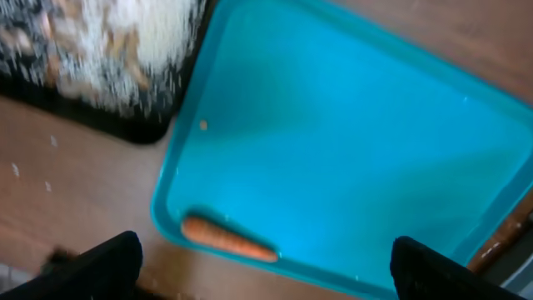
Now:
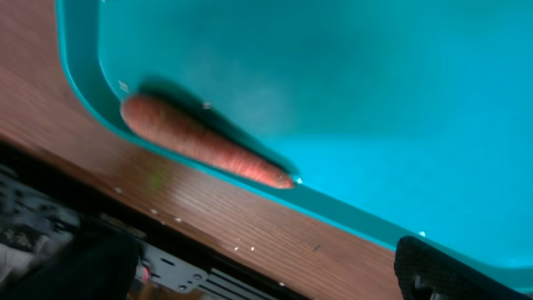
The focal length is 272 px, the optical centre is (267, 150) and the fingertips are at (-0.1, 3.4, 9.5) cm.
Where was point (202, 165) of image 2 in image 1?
[225, 254]
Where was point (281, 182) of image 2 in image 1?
[271, 258]
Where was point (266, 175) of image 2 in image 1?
[262, 254]
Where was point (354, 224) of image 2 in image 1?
[317, 278]
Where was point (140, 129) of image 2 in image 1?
[194, 236]
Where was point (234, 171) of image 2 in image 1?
[244, 254]
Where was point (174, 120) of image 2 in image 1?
[212, 228]
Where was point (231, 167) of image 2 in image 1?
[243, 251]
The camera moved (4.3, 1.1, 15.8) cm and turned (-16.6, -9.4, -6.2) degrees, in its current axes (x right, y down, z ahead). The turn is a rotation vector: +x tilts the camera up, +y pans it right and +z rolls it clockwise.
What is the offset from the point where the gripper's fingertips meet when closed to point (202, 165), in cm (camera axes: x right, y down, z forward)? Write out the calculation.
Same point in image 1: (225, 254)
Lens distortion: small
Without the rotation = (225, 254) rotated by (16.6, 9.4, 6.2) degrees = (265, 167)
Shift in x = 265 - 202 = 63 px
Pixels from centre = 265 - 267 = -2 px
Depth = (focal length · move right - pixels from centre · move ahead) / shift = (272 · 4.3 - (-2) · 15.8) / 63 = (1169.6 - (-31.6)) / 63 = 1201.2 / 63 = 19.1 cm
Right of the camera = (x - centre x) · depth / focal length = (202 - 267) · 19.1 / 272 = -4.6 cm
Down from the camera = (y - centre y) · depth / focal length = (165 - 150) · 19.1 / 272 = 1.1 cm
Offset = (right, down, depth) - fingertips = (-4.6, 1.1, 19.1) - (-0.1, 3.4, 9.5) = (-4.5, -2.3, 9.6) cm
Would the fingertips close on that exact spot? no
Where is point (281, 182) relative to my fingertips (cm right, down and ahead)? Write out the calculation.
Same point in image 1: (271, 258)
Lens distortion: small
Without the rotation = (271, 258) rotated by (16.6, 9.4, 6.2) degrees = (308, 177)
Shift in x = 308 - 281 = 27 px
Pixels from centre = 308 - 267 = 41 px
Depth = (focal length · move right - pixels from centre · move ahead) / shift = (272 · 4.3 - 41 · 15.8) / 27 = (1169.6 - 647.8) / 27 = 521.8 / 27 = 19.3 cm
Right of the camera = (x - centre x) · depth / focal length = (281 - 267) · 19.3 / 272 = 1.0 cm
Down from the camera = (y - centre y) · depth / focal length = (182 - 150) · 19.3 / 272 = 2.3 cm
Offset = (right, down, depth) - fingertips = (1.0, 2.3, 19.3) - (-0.1, 3.4, 9.5) = (1.1, -1.1, 9.8) cm
Would the fingertips close on that exact spot? no
